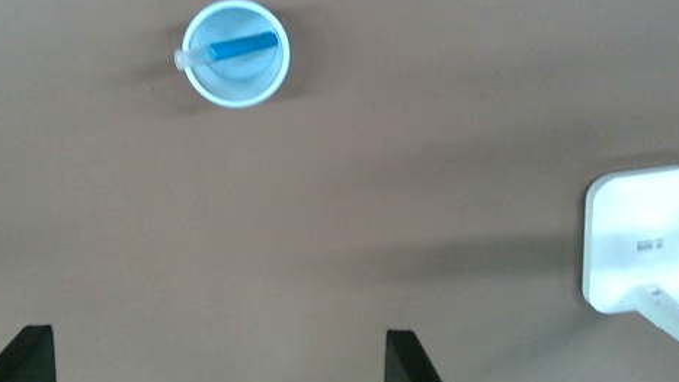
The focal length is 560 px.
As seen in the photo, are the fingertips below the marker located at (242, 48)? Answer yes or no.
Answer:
Yes.
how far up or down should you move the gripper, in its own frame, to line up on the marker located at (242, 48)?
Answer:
Up: 4.0 inches.
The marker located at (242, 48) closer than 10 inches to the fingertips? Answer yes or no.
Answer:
No.
